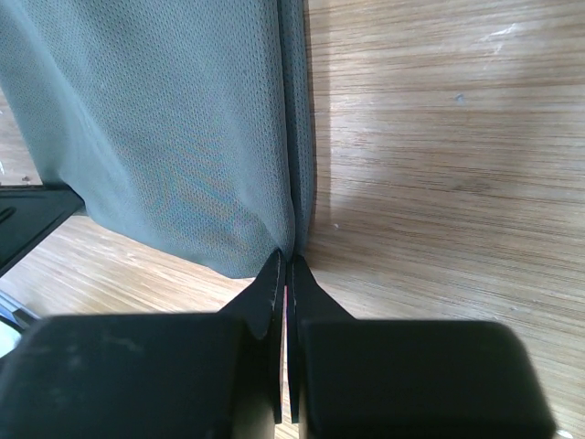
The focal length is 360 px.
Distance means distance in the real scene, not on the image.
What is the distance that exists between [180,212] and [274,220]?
5.7 centimetres

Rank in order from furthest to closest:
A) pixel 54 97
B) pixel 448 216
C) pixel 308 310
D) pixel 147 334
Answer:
pixel 54 97
pixel 448 216
pixel 308 310
pixel 147 334

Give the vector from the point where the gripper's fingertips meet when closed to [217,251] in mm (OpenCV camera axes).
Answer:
(-33, -3, 17)

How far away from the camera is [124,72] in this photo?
143 millimetres

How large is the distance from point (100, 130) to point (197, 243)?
0.07 meters

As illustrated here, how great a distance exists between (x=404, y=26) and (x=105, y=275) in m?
0.28

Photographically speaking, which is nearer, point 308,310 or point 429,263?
point 308,310

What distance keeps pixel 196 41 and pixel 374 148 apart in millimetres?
70

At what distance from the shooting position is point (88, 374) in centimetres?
3.1

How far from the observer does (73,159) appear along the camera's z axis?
20.8 centimetres

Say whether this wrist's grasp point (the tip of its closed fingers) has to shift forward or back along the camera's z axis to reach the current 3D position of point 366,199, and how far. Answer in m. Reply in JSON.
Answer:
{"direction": "back", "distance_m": 0.030}

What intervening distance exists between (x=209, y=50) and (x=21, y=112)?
156mm

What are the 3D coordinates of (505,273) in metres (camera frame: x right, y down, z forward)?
(0.062, 0.016, 0.105)

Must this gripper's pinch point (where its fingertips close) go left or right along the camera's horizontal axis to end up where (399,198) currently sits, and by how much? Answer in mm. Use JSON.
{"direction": "right", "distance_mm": 36}

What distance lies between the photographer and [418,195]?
0.358 feet

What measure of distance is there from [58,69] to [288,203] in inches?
5.16

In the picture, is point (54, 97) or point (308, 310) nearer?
point (308, 310)

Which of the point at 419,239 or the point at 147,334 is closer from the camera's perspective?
the point at 147,334

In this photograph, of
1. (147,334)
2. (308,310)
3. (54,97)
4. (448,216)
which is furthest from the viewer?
(54,97)

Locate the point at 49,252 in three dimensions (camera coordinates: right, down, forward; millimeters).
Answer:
(-229, 32, 332)

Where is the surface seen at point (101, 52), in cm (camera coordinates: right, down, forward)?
(-7.7, -6.7, 14.3)

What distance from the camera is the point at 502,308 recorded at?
11.0cm

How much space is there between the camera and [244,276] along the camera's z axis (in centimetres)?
16.6

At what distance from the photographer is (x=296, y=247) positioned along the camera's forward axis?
0.464 ft

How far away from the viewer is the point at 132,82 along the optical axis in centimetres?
14.4

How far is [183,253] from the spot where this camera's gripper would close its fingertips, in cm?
6.5

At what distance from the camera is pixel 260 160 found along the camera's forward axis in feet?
0.41
